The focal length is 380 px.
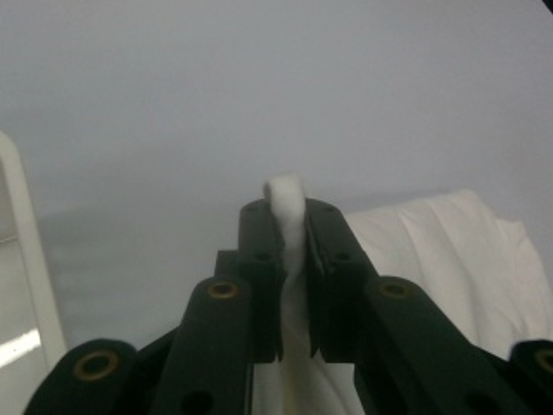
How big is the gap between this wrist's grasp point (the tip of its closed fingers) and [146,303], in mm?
108

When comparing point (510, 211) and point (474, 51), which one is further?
point (474, 51)

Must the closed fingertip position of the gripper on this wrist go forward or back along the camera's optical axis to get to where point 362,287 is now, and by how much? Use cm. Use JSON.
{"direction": "back", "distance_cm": 3.8}

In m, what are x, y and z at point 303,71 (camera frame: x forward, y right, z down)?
(0.297, 0.020, -0.107)

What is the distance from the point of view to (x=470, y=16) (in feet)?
1.44

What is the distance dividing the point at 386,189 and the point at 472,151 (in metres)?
0.11

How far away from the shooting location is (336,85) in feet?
1.00

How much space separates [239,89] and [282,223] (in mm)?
185

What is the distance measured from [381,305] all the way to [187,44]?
0.25 metres

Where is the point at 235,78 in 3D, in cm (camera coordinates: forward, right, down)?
(26.8, -3.0, -9.3)

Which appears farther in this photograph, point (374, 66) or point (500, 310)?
point (374, 66)

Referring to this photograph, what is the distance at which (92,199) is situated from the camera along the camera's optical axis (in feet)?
0.65

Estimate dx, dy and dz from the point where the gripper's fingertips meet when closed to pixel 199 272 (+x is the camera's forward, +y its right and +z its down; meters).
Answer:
(0.090, -0.044, 0.028)

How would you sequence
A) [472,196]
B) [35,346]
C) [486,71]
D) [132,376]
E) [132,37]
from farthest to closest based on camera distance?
[486,71]
[472,196]
[132,37]
[35,346]
[132,376]

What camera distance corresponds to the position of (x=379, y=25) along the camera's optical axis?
363 millimetres

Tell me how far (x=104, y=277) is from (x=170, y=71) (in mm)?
143

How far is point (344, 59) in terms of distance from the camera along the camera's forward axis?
0.32 m

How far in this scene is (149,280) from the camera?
0.19 metres

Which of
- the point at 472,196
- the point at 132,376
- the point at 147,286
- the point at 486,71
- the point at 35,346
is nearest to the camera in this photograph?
the point at 132,376

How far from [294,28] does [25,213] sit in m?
0.27

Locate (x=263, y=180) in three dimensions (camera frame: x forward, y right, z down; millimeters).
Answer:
(244, -9, -17)

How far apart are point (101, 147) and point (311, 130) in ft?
0.48

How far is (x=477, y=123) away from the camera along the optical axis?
0.36m

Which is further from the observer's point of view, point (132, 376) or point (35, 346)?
point (35, 346)

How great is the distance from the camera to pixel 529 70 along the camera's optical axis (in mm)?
439

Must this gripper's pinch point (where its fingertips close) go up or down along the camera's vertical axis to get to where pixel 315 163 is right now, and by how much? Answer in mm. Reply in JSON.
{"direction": "up", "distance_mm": 38}

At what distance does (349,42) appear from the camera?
0.34m
